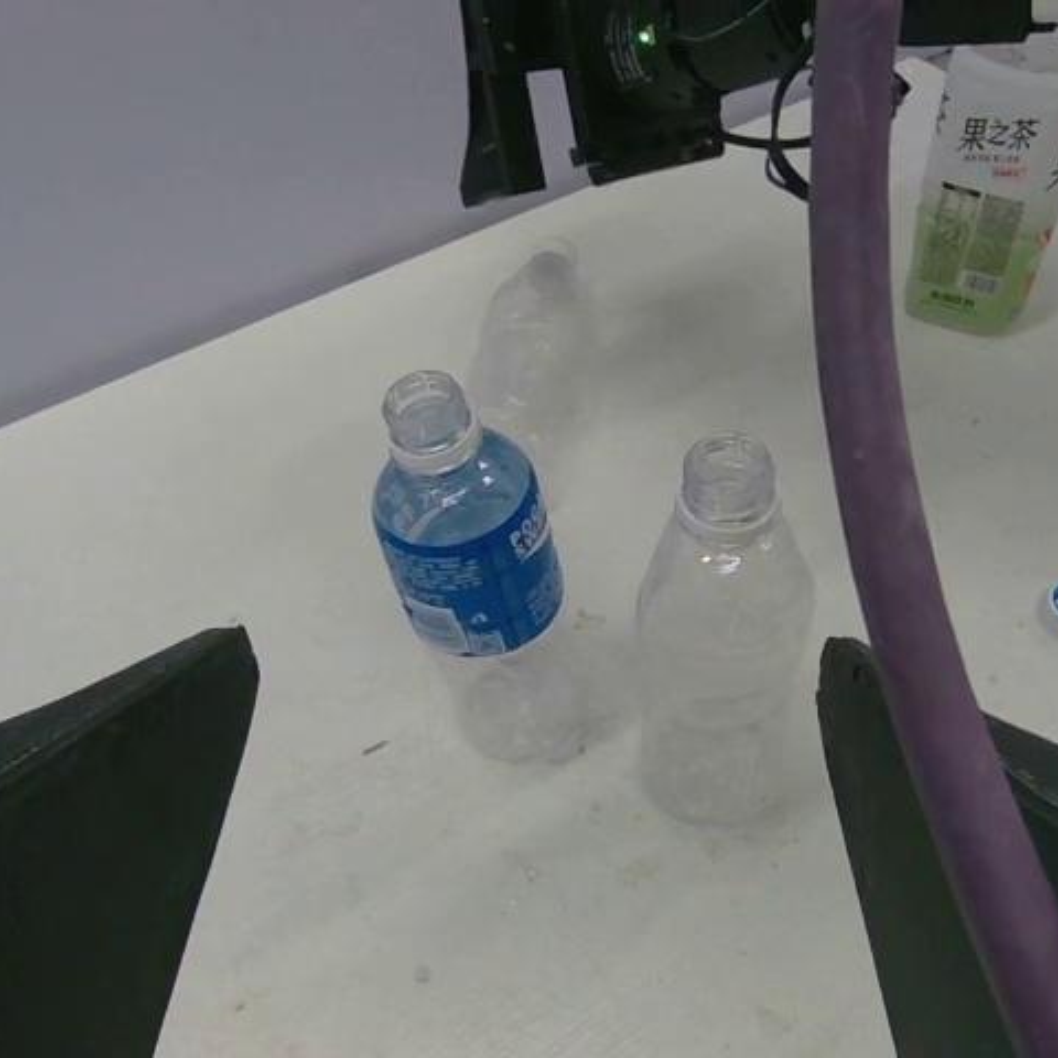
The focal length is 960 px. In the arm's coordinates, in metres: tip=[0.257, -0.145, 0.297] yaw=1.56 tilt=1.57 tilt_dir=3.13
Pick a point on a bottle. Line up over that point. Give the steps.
Bottle: at (730, 594)
Where the gripper would land: (594, 1051)
Offset right in the image ≈ 0.050 m
Offset up in the image ≈ 0.100 m
Image right, in the arm's axes = (cos(yaw), sin(yaw)) = (cos(1.56), sin(1.56)) = (0.011, 1.000)
Image up, in the arm's axes = (-sin(yaw), cos(yaw)) = (-1.000, 0.011)
Move = offset right * image right + offset up * image up = 0.050 * (0.011, 1.000) + 0.100 * (-1.000, 0.011) = (-0.099, 0.051) m
New position = tip + move = (0.257, -0.145) + (-0.099, 0.051) = (0.158, -0.094) m
Distance to move = sqrt((-0.099)^2 + 0.051^2) = 0.111 m
Already lined up (within 0.02 m)? 0.111 >= 0.02, so no
